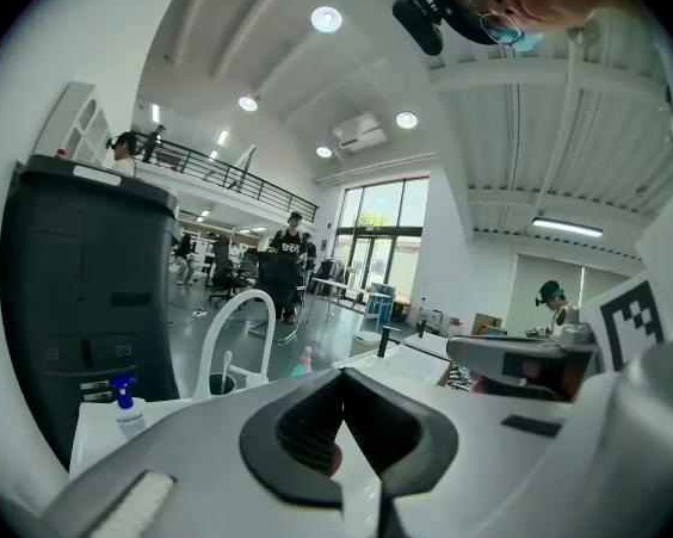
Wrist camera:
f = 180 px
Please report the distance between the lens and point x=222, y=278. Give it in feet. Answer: approx. 8.2 ft
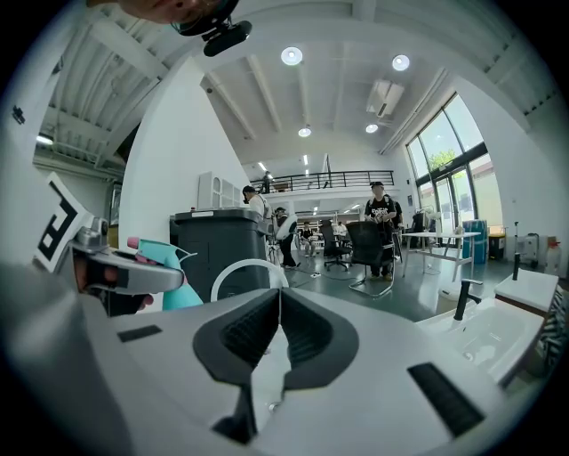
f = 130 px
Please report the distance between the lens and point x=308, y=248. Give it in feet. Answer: approx. 14.0 ft
